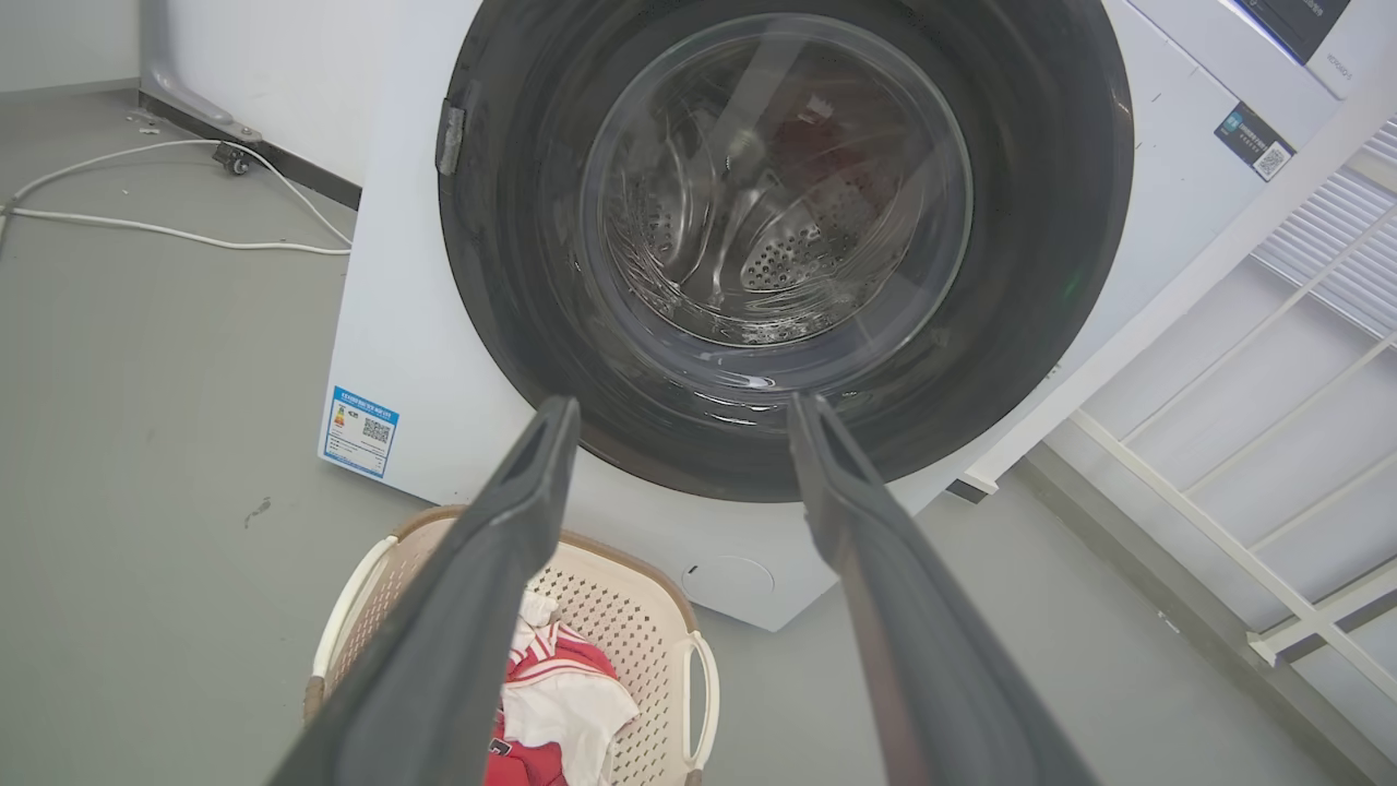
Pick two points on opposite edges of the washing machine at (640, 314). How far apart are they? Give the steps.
Real size ≈ 69.5 cm
Edge pixels: (341, 314), (1130, 314)
Size in pixels = 1130 - 341 = 789 px
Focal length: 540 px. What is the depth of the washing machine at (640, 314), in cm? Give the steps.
Distance = focal length × real size / size in pixels = 540 × 69.5 / 789 = 47.6 cm
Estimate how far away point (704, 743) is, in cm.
43.6
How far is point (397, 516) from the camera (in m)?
0.63
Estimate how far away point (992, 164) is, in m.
0.37
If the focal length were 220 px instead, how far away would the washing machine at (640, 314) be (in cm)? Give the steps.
Distance = focal length × real size / size in pixels = 220 × 69.5 / 789 = 19.4 cm
